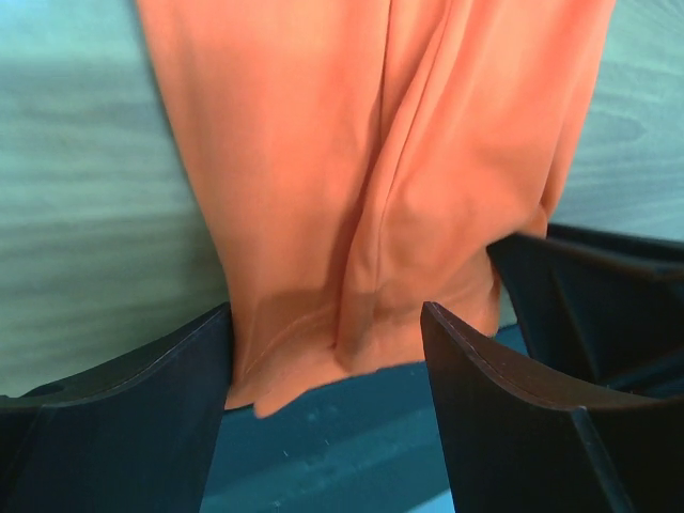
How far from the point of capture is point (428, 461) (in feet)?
0.840

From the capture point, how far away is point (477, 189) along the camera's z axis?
0.562 ft

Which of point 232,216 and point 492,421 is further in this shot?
point 232,216

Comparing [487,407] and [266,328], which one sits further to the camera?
[266,328]

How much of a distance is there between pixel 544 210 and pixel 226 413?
0.559 ft

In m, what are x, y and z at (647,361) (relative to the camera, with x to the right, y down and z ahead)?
(0.104, 0.034, 0.142)

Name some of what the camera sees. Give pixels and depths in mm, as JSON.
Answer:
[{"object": "orange cloth", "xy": [363, 160], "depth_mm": 146}]

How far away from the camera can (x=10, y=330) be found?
0.116 m

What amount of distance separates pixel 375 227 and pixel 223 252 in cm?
5.3

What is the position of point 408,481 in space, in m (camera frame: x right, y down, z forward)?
(0.039, 0.134, 0.254)

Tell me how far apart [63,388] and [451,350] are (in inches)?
3.47

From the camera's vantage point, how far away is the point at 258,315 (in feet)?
0.477

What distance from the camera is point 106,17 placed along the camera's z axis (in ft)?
0.326

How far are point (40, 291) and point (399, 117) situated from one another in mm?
121

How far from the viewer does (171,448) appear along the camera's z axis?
9.7 cm

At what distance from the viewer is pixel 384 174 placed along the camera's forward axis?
0.477ft

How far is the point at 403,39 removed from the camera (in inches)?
5.25

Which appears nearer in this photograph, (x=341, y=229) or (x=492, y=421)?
(x=492, y=421)
